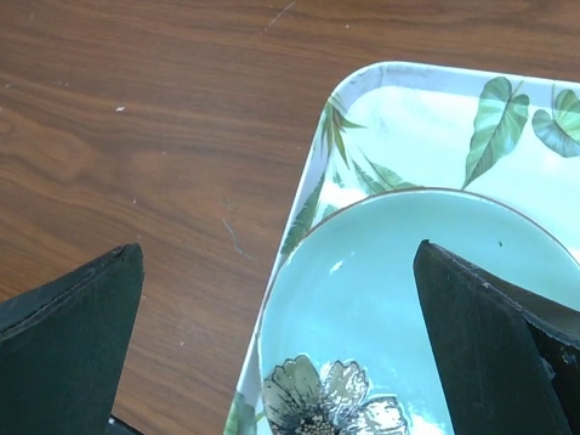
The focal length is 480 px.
> Based on this wrist cam shot, is the pale green plate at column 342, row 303 left of where the TCP is now?
nope
> Check the distance from my fingertips to the floral tray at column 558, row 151. Reply in plain English.
Measured from the fingertips, the floral tray is 8.8 inches away.
> Compute the distance along the gripper's forward axis from the finger tips to the pale green plate. Reply in plain English.
Projected onto the approach axis, the distance from the fingertips to the pale green plate comes to 2.3 inches.
